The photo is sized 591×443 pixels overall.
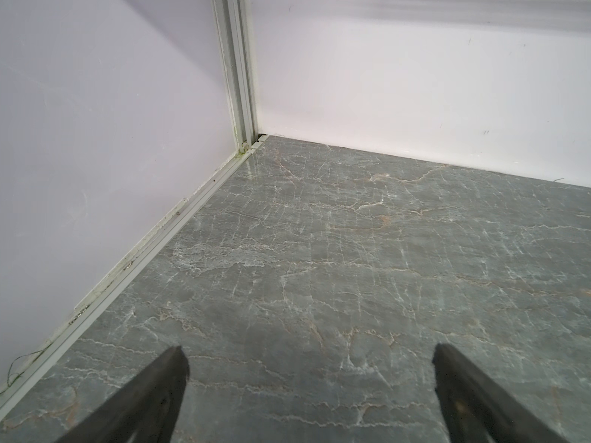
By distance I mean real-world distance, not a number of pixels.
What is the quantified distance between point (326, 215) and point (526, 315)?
204 millimetres

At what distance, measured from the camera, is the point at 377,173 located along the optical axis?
367 millimetres

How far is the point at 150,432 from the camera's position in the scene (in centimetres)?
8.2

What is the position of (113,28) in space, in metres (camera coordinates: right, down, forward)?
(-0.174, -0.174, 0.248)

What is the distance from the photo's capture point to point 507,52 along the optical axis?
1.028 ft

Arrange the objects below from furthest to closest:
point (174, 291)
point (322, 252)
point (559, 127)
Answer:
1. point (559, 127)
2. point (322, 252)
3. point (174, 291)

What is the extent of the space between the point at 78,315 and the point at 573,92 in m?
0.640

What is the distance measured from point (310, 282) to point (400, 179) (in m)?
0.211

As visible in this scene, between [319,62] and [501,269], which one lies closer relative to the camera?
[501,269]

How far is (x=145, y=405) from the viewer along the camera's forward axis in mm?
76

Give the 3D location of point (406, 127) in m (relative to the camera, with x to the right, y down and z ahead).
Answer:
(0.183, -0.143, 0.403)

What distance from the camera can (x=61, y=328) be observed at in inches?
10.29

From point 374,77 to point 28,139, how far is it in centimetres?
40.1

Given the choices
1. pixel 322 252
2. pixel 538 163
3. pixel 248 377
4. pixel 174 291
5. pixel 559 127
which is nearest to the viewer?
pixel 248 377

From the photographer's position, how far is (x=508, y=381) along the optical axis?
175 mm

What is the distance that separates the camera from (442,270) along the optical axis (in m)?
0.243

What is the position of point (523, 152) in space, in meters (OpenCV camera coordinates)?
(0.346, -0.098, 0.367)

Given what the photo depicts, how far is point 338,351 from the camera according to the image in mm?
194

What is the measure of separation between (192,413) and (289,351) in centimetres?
7.3

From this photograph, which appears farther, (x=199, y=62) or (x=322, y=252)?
(x=199, y=62)

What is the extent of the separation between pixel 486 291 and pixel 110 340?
0.325m

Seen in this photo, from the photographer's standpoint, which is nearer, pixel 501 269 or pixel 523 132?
pixel 501 269

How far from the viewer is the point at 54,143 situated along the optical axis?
0.723 feet
